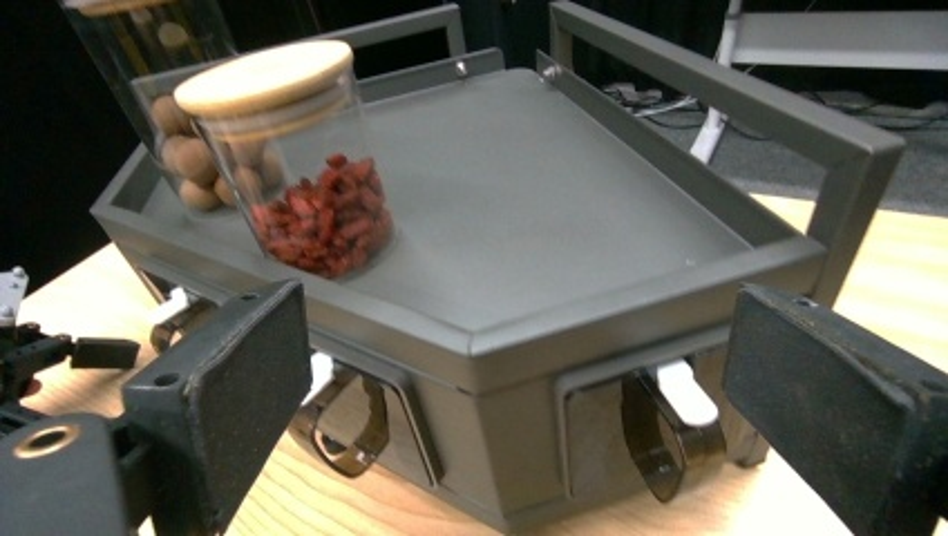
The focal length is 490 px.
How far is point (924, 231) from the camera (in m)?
0.360
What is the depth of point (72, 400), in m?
0.365
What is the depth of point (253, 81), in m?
0.173
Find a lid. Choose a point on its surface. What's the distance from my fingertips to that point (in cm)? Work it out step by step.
Where the fingertips would meet: pixel (511, 296), depth ~ 11.2 cm
Lid: pixel (278, 74), depth ~ 17.4 cm
Forward = object depth - fingertip depth = 17.4 - 11.2 = 6.2 cm
Right of the fingertips ~ -7.9 cm
Down from the fingertips ~ -7.6 cm
Total distance = sqrt(forward**2 + right**2 + down**2) = sqrt(6.2**2 + (-7.9)**2 + (-7.6)**2) = 12.6 cm
